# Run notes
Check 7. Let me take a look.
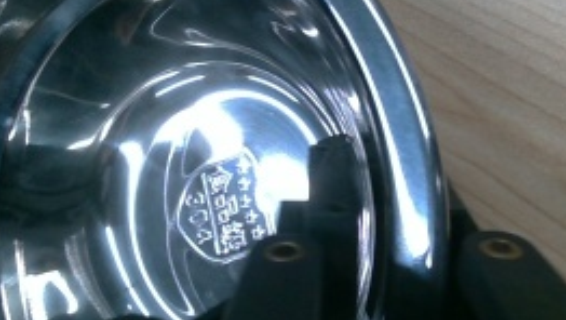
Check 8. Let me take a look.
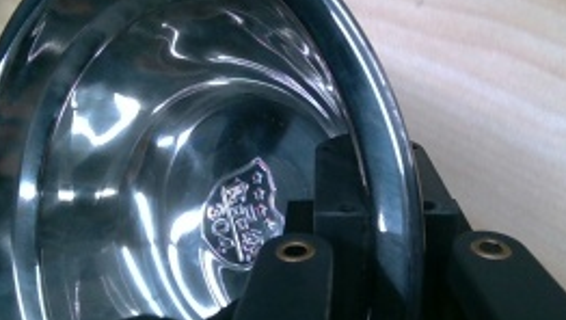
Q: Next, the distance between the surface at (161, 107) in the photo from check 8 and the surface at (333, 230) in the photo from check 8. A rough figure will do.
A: approx. 114 mm
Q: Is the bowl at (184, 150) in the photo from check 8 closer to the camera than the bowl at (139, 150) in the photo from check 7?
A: no
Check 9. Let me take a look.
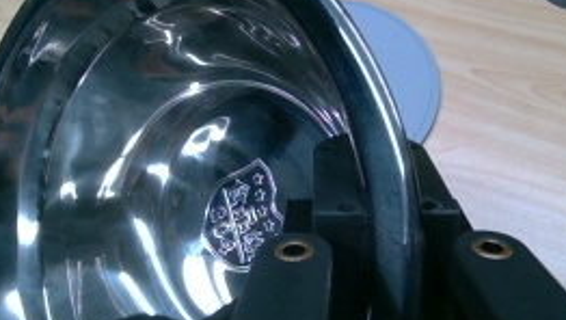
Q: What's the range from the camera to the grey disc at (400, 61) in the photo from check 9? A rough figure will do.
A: approx. 306 mm
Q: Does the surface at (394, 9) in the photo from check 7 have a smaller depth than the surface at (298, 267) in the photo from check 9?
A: no
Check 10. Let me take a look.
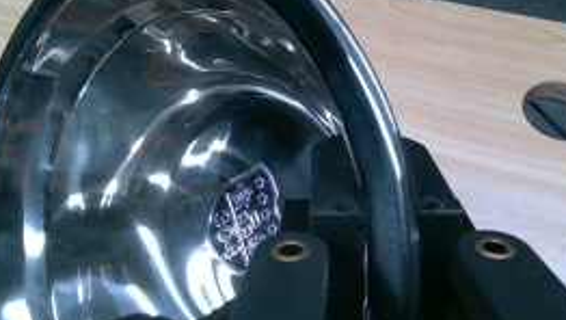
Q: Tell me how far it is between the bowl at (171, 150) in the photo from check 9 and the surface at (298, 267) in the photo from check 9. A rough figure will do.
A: approx. 119 mm
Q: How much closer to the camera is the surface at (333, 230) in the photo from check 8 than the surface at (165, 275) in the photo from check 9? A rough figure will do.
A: 100 mm
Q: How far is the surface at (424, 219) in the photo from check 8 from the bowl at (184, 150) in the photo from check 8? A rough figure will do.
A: approx. 115 mm
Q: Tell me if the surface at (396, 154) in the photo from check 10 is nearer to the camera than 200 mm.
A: yes
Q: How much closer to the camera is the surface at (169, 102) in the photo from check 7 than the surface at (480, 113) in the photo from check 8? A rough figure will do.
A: 55 mm
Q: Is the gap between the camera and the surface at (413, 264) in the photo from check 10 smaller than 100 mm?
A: yes
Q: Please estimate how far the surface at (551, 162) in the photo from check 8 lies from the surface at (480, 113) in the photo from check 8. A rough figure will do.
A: approx. 33 mm
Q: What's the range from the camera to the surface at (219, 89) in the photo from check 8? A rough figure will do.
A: approx. 164 mm
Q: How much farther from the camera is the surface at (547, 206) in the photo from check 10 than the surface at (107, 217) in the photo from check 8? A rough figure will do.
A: 90 mm
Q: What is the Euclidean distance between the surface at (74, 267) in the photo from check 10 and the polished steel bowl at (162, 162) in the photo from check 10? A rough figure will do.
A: approx. 49 mm
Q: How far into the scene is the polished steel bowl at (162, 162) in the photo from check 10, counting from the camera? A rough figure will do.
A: approx. 178 mm
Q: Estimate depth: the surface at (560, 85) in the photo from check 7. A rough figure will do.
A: approx. 96 mm
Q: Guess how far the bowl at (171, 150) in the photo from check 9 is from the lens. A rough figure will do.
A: approx. 176 mm
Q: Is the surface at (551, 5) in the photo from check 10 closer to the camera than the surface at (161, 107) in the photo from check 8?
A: no
